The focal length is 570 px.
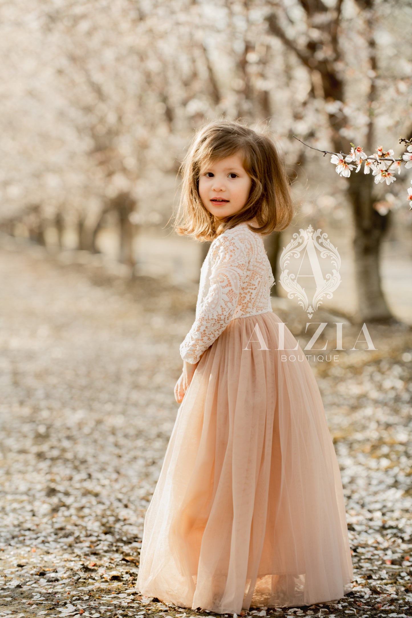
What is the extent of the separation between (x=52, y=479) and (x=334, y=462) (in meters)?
2.77

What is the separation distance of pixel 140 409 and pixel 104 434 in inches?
41.4

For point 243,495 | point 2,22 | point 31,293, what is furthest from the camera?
point 31,293

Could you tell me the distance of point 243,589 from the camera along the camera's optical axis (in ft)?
8.11

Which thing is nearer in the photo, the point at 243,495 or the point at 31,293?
the point at 243,495

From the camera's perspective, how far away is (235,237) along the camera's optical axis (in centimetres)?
257

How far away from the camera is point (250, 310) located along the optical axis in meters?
2.66

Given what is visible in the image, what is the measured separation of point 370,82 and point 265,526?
6.70 meters

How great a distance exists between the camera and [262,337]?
2.62 metres

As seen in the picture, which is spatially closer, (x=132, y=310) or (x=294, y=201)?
(x=294, y=201)

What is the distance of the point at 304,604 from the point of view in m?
2.57

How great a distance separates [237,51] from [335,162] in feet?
28.3

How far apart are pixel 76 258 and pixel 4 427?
22.8m

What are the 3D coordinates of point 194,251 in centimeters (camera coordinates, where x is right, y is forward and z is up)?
(-72, 3491, 352)

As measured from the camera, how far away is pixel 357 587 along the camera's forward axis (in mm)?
2908

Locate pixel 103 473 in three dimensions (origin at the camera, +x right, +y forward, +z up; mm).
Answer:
(-891, 4926, -1428)

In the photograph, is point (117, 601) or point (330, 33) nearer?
point (117, 601)

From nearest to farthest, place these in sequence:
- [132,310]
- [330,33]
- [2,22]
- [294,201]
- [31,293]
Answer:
[294,201] < [330,33] < [2,22] < [132,310] < [31,293]

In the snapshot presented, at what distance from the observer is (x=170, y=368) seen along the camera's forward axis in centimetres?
917

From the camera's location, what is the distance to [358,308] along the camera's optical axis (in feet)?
32.5

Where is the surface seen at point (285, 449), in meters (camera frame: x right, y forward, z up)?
(0.36, 2.58, -0.63)

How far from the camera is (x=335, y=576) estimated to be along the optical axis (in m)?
2.61

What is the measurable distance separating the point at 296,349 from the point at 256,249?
1.72 ft
